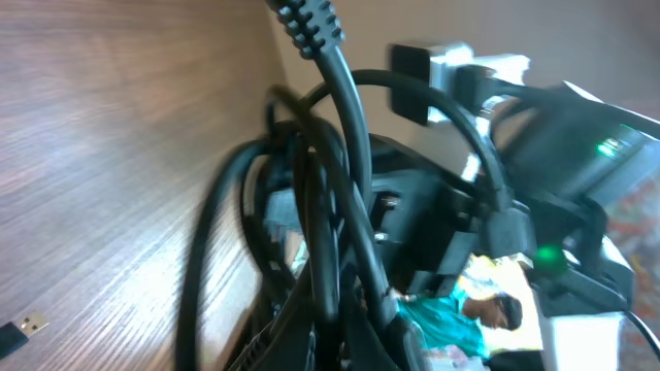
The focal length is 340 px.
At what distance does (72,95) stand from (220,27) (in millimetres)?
307

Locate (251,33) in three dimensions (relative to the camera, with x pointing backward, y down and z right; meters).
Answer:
(-0.650, -0.299, -0.155)

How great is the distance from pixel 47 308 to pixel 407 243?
297mm

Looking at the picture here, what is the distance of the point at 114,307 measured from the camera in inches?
12.93

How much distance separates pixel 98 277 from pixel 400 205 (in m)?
0.303

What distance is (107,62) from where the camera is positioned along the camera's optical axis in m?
0.346

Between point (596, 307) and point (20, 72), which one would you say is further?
point (20, 72)

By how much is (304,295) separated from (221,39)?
566mm

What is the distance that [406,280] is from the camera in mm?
183

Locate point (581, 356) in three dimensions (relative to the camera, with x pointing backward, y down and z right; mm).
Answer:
(-296, 152, 224)

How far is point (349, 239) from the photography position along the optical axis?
0.094 meters

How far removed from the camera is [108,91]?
1.128ft

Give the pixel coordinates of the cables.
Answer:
(323, 247)

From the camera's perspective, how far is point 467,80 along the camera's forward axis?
0.164 meters

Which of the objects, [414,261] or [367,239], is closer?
[367,239]

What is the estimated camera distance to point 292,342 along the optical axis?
63 millimetres

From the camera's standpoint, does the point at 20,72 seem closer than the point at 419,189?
No

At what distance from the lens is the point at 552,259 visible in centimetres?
23.0
